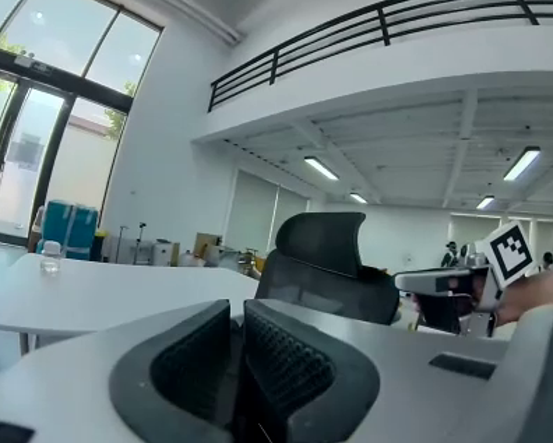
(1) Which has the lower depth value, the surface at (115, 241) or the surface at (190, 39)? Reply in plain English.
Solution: The surface at (115, 241), by the look of it.
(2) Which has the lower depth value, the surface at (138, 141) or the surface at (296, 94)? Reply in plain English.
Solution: The surface at (296, 94), by the look of it.
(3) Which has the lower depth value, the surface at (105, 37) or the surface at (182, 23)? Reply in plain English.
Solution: The surface at (105, 37), by the look of it.
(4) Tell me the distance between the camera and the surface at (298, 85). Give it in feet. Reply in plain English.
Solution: 6.8 ft from the camera.
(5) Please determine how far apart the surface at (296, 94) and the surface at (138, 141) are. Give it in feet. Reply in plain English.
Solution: Looks like 8.1 ft.
